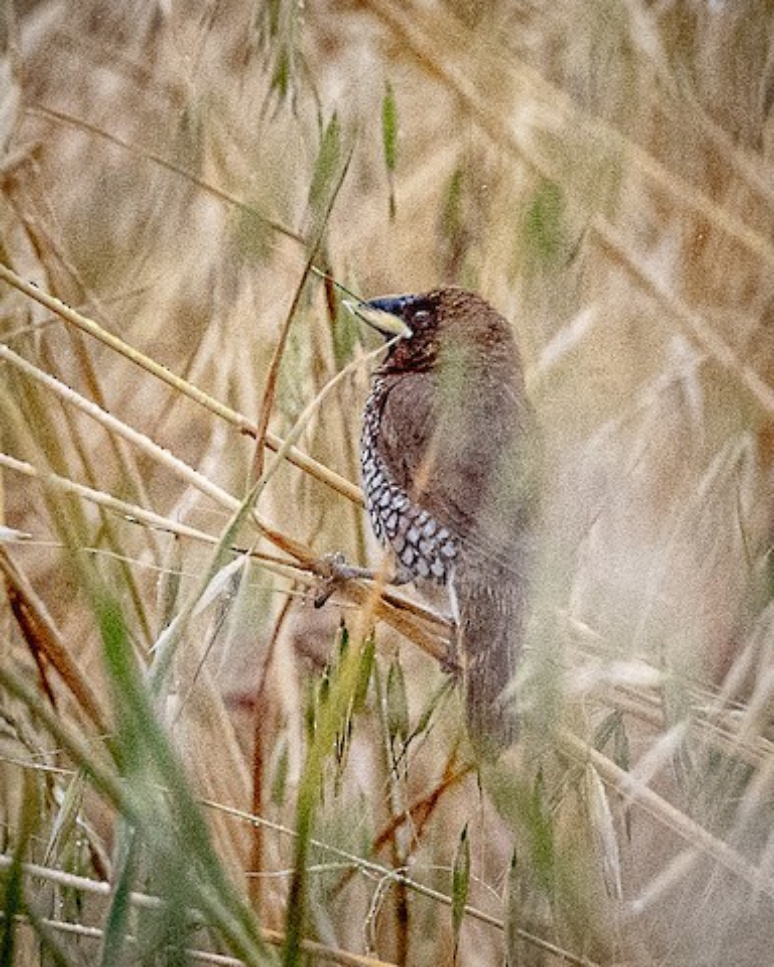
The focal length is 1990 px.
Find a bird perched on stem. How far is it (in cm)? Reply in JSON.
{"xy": [458, 482], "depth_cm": 42.8}
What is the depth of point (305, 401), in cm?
43.2
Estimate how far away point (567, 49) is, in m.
0.441
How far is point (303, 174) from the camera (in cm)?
43.7
